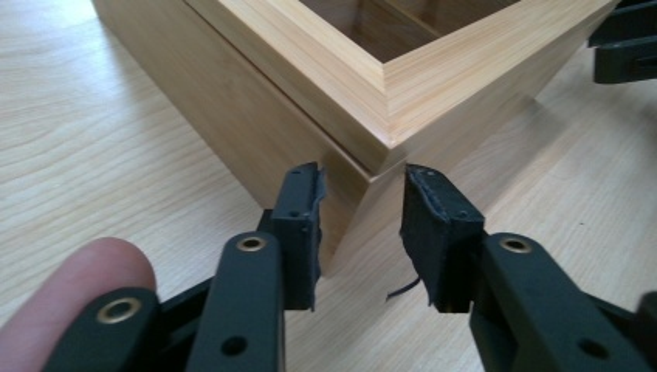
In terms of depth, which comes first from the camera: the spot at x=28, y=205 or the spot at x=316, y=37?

the spot at x=316, y=37

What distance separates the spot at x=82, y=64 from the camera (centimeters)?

about 19.8 cm

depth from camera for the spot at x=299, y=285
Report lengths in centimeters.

about 7.8 cm

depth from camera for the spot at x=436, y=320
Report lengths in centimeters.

about 15.5 cm

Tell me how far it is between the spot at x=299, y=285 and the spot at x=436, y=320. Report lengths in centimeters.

about 10.3 cm

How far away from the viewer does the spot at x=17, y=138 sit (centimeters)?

about 16.3 cm

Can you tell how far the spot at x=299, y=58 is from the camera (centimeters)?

about 9.4 cm

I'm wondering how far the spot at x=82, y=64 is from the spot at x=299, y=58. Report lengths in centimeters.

about 17.6 cm

